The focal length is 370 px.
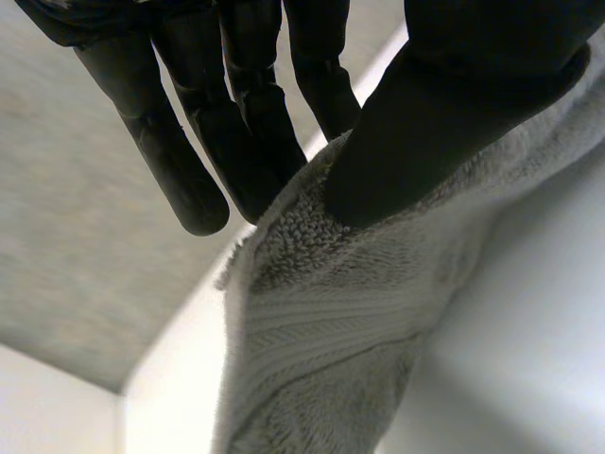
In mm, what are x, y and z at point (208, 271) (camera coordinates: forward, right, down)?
(721, -184, 81)

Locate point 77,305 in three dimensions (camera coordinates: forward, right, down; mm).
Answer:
(629, -387, 130)

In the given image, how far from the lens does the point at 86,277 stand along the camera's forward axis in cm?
62.7

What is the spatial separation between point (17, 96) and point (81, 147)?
0.104 m

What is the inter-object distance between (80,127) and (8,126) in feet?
0.309

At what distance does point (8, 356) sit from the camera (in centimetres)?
56.7

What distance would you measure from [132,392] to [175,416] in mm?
198

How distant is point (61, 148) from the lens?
22.92 inches

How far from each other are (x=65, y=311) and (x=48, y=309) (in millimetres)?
25

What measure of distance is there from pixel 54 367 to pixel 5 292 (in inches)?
5.78

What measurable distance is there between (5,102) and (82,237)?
225 mm

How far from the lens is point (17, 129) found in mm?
554

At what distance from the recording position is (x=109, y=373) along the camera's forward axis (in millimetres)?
669

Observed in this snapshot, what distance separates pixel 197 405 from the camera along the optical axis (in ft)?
1.484

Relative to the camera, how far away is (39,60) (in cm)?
55.1

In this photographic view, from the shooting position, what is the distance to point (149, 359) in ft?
2.166

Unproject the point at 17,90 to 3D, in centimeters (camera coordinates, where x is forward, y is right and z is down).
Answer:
(54.6, -42.4, -20.8)

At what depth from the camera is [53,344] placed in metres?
0.622

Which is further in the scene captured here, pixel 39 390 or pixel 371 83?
pixel 371 83
